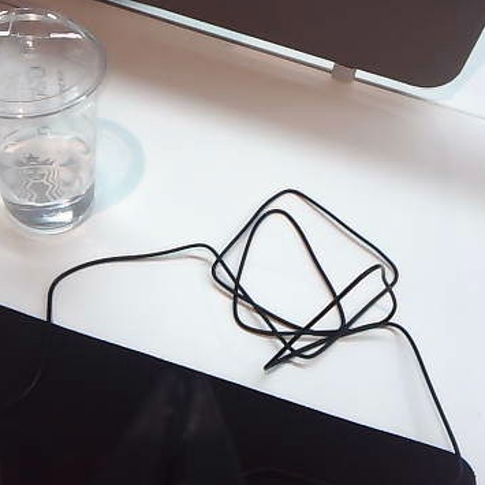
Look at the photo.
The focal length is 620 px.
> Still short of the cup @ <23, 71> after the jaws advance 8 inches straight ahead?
Yes.
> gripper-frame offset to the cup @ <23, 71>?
Go 13.2 centimeters left, 7.1 centimeters down and 28.6 centimeters forward.
